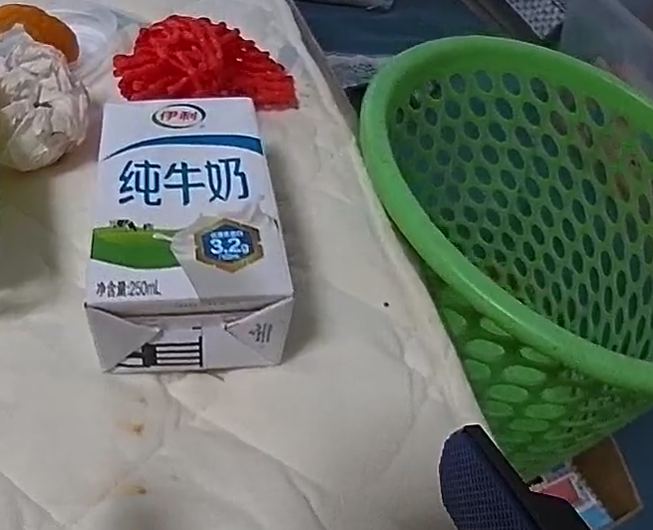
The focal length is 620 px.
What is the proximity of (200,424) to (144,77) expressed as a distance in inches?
5.82

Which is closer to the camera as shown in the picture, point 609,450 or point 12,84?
point 12,84

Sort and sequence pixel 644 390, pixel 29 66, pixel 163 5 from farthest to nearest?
1. pixel 163 5
2. pixel 29 66
3. pixel 644 390

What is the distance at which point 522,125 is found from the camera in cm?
43.1

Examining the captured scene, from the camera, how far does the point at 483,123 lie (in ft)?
1.40

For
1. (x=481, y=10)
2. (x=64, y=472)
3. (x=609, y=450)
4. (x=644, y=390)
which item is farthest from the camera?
(x=481, y=10)

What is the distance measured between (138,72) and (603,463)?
438 mm

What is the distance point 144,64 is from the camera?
248 millimetres

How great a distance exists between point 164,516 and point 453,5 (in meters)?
1.21

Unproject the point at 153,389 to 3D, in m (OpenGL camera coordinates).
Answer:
(-0.058, -0.043, -0.202)

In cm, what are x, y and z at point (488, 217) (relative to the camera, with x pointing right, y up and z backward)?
(13.4, 3.8, -49.2)

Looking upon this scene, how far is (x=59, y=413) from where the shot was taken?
0.619 ft

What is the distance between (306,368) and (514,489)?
0.13m

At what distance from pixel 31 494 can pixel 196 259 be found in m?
0.09

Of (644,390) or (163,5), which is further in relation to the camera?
(163,5)

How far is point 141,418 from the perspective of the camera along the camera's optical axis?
0.636 ft

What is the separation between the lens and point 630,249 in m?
0.43

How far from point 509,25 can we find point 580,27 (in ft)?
0.96

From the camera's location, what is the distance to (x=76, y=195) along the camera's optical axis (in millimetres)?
256

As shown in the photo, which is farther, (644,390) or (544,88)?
(544,88)

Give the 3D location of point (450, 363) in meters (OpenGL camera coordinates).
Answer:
(0.048, -0.037, -0.230)

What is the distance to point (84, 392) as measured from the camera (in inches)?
7.73

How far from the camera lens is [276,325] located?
19.6cm
